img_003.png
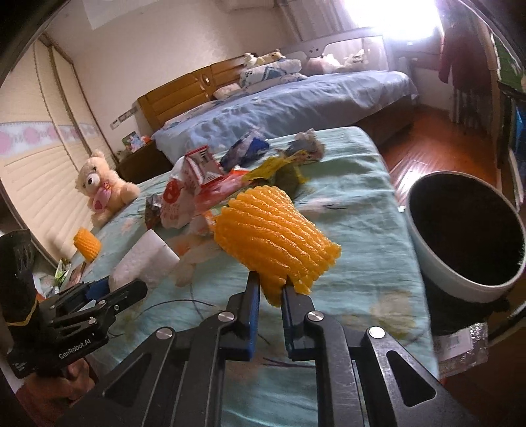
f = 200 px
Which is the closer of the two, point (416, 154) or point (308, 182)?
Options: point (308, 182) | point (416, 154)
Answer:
point (308, 182)
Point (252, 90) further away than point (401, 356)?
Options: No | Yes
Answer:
Yes
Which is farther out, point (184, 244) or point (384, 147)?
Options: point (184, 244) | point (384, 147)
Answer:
point (384, 147)
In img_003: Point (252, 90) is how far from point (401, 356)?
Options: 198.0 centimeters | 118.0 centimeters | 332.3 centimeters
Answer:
198.0 centimeters
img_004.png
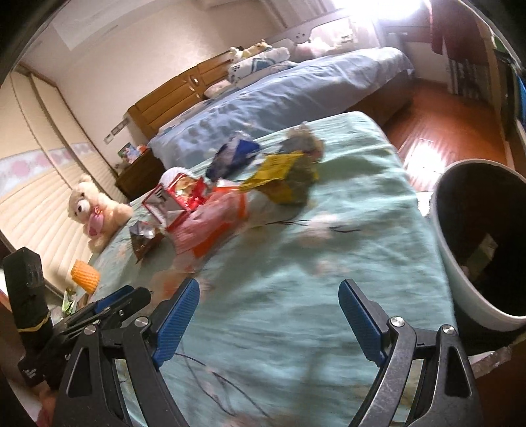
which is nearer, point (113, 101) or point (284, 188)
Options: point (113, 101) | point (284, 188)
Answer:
point (284, 188)
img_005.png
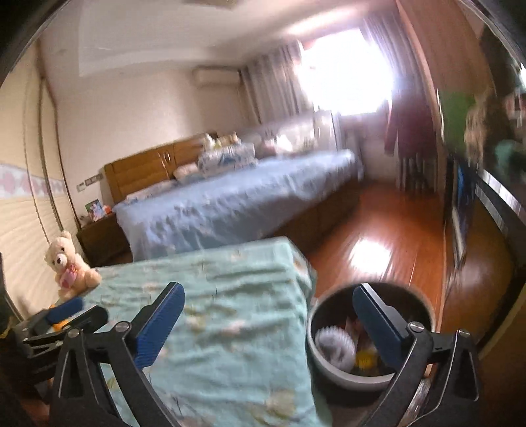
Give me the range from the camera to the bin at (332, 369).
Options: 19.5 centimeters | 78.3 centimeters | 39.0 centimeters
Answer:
19.5 centimeters
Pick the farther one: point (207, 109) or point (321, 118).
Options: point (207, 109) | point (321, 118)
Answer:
point (207, 109)
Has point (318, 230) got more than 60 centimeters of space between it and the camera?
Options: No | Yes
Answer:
Yes
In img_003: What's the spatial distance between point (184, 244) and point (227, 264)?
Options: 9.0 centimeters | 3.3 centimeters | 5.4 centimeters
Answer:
9.0 centimeters
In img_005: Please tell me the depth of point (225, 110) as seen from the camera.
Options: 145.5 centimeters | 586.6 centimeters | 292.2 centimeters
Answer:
292.2 centimeters
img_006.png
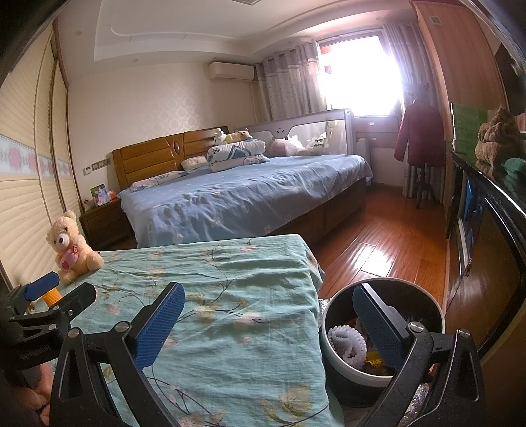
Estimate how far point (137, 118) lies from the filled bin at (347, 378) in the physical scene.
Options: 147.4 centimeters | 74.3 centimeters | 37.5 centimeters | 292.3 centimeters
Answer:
292.3 centimeters
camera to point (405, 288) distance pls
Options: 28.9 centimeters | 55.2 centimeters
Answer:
28.9 centimeters
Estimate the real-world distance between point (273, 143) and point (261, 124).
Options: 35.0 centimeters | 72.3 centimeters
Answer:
35.0 centimeters
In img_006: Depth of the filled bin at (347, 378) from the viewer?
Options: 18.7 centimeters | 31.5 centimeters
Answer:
18.7 centimeters
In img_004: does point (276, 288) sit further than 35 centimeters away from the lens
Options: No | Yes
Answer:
No
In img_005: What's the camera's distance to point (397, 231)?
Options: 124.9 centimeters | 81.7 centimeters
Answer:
124.9 centimeters
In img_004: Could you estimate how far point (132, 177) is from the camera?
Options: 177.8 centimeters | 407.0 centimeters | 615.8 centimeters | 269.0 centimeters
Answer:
177.8 centimeters
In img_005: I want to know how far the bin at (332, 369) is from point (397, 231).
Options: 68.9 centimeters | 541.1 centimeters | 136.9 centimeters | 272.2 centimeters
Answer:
136.9 centimeters
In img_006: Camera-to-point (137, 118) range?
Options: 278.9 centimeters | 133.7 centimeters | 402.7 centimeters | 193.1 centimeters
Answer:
193.1 centimeters
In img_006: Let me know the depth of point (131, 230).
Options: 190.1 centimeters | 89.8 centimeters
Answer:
190.1 centimeters
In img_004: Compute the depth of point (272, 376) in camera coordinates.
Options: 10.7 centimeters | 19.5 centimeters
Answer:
10.7 centimeters
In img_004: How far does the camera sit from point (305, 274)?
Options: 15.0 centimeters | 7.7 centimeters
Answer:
15.0 centimeters
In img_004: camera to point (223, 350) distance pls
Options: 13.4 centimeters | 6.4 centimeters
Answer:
13.4 centimeters
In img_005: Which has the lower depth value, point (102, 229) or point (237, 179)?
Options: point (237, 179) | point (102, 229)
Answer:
point (237, 179)
